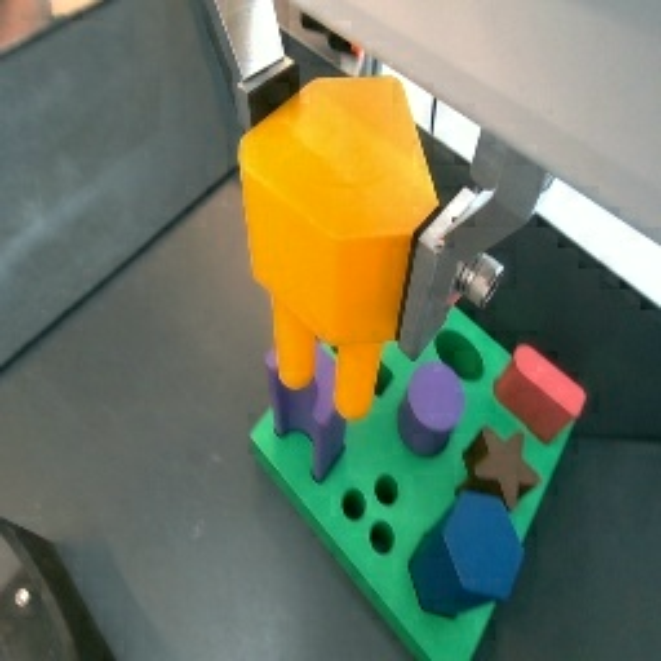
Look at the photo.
- Which has the larger distance to the camera, point (179,406) or point (311,579)?
(A) point (179,406)
(B) point (311,579)
- (A)
- Tell me the distance between point (450,535) and point (91,502).
(A) 168 mm
(B) 715 mm
(C) 1478 mm
(D) 346 mm
- (D)
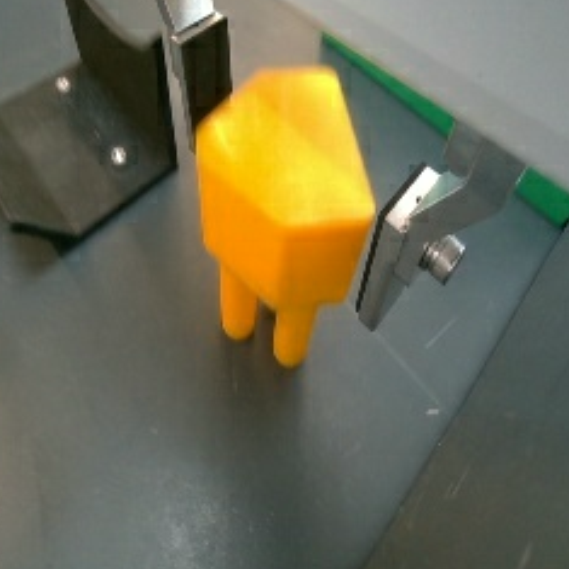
- Which has the larger distance to the camera, point (81,131) or point (483,439)?
(A) point (483,439)
(B) point (81,131)
- (B)
- Tell me the distance between point (277,18) and point (483,439).
(A) 163 mm
(B) 83 mm
(C) 317 mm
- (C)
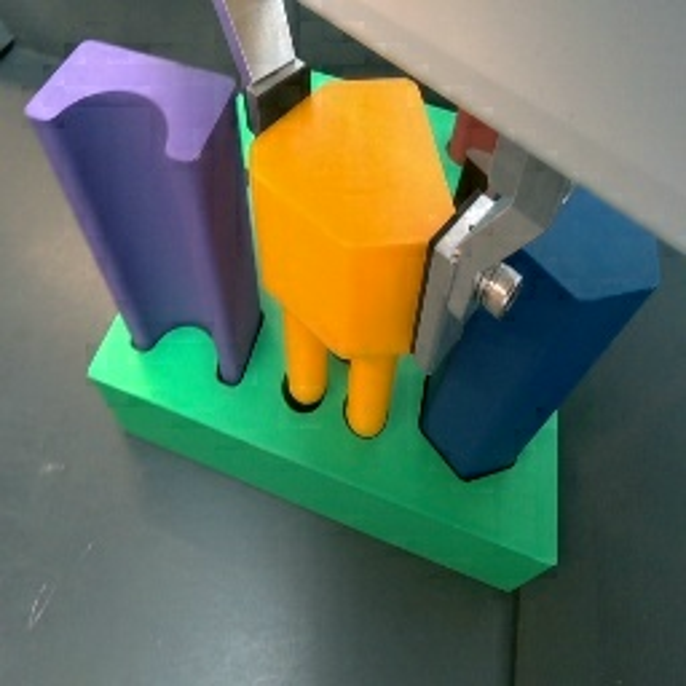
- Which has the larger distance to the camera, point (633,282) or point (36,341)?
(A) point (36,341)
(B) point (633,282)
- (A)
- Tell me the distance between point (357,304) and point (633,282).
(A) 26 mm
(B) 45 mm
(C) 132 mm
(D) 77 mm
- (D)
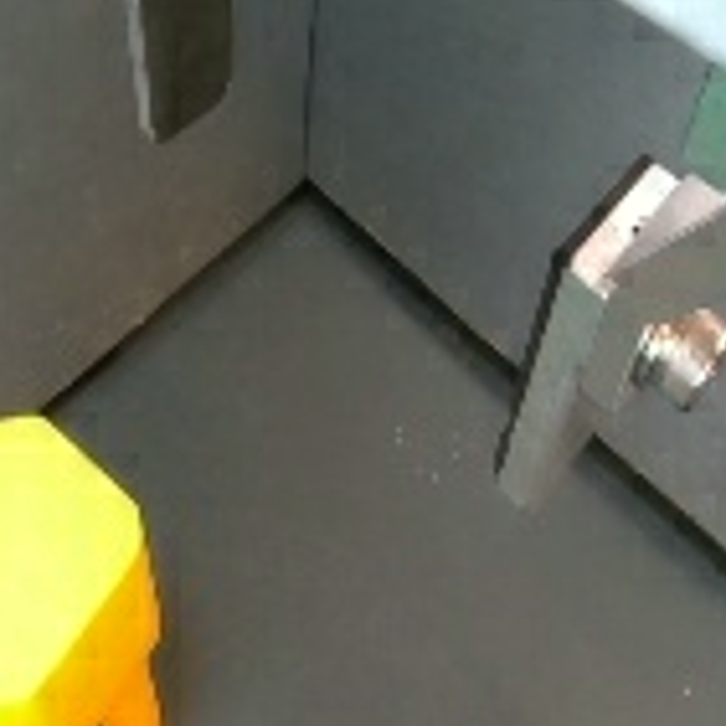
- Which has the larger distance to the camera, point (162,28) or point (84,316)?
(A) point (84,316)
(B) point (162,28)
- (A)
- Tell me the distance between point (84,316) and point (151,342).
(A) 19 mm
(B) 32 mm
(C) 12 mm
- (B)
